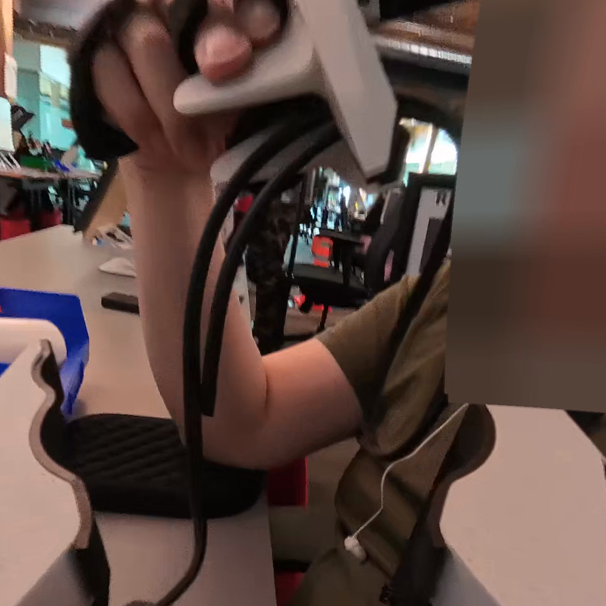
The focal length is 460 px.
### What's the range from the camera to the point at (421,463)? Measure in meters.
0.323 m

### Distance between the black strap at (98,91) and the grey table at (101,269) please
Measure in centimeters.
115.1 cm

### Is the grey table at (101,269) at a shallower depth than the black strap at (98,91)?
No

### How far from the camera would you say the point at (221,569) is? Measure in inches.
11.3 in

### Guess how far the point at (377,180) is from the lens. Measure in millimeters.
124 mm

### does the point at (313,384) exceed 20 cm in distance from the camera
Yes

